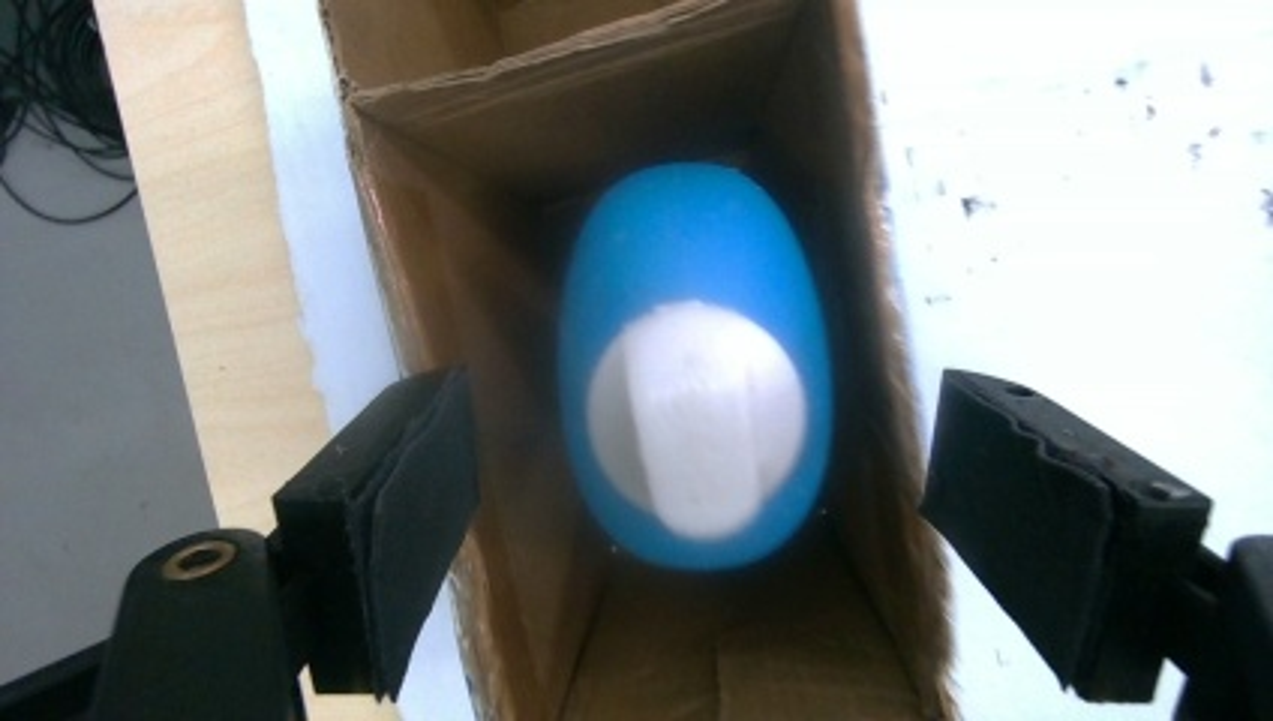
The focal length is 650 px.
<question>Does the white cap at (695, 392) measure less than 8 cm in width? Write 1 for yes and 0 for no.</question>
<answer>1</answer>
<question>As the camera sees it, how much left or right, up or down, and forward or back does the white cap at (695, 392) need to travel to get to the cardboard box at (517, 97)? Use cm.</question>
<answer>Left 3.4 cm, up 6.1 cm and forward 4.1 cm</answer>
